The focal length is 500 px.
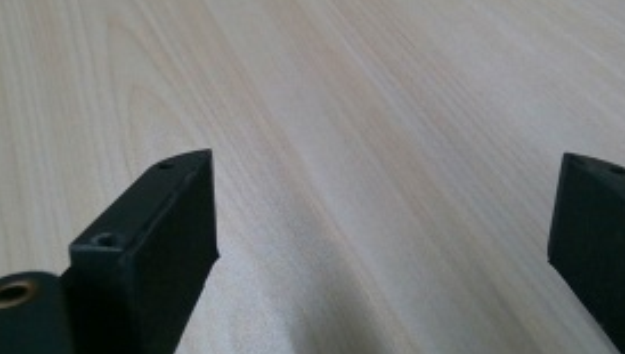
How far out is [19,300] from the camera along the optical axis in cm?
6.5

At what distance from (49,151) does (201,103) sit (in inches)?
2.18

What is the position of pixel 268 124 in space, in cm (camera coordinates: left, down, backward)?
(1.4, -1.7, -16.0)

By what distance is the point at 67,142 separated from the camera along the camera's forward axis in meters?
0.174

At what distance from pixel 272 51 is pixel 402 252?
0.281 feet

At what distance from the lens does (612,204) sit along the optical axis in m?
0.078

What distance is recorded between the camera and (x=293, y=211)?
0.144 metres

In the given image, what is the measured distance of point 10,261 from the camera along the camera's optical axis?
156 mm

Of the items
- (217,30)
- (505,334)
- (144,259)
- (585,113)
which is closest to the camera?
(144,259)

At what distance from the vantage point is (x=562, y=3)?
0.156m

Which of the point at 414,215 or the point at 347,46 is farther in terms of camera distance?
the point at 347,46

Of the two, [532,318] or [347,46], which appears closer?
[532,318]

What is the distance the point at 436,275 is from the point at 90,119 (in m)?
0.128

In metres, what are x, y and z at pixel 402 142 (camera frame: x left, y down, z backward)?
(-0.027, -0.010, -0.146)

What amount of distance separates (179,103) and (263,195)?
0.162 ft

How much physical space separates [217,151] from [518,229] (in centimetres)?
9.2

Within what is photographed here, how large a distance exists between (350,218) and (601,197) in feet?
0.229

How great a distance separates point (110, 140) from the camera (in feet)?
0.558

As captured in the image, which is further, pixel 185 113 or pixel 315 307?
pixel 185 113

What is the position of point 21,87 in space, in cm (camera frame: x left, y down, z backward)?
(11.1, -3.4, -19.2)

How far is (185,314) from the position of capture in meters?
0.088

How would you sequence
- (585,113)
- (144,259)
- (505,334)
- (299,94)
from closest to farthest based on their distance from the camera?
1. (144,259)
2. (505,334)
3. (585,113)
4. (299,94)

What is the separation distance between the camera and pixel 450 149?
14.2 cm
